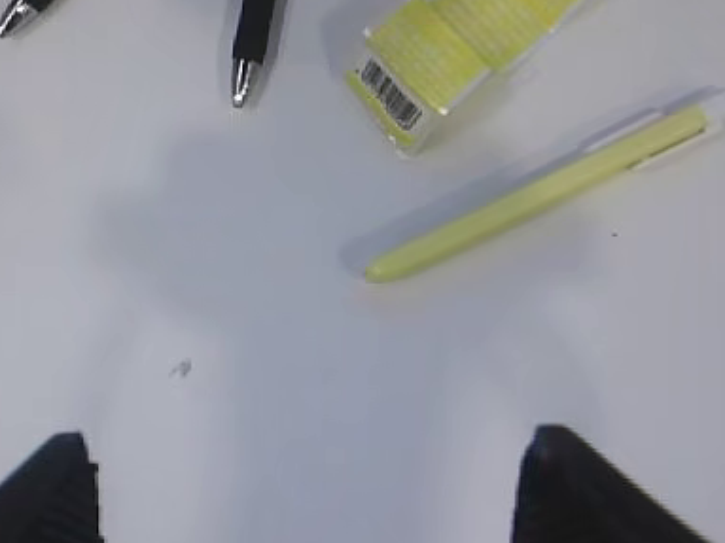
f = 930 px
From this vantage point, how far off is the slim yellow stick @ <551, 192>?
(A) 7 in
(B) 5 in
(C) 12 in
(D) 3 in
(C)

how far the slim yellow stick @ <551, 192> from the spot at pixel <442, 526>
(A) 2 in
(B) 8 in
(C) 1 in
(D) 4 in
(D)

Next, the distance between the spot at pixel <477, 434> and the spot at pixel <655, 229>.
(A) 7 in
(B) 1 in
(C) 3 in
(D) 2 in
(C)

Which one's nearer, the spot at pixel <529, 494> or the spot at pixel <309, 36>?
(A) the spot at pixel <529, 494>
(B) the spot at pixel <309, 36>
(A)

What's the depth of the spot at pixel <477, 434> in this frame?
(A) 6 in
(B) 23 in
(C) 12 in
(C)

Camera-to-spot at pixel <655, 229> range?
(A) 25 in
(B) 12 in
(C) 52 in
(B)

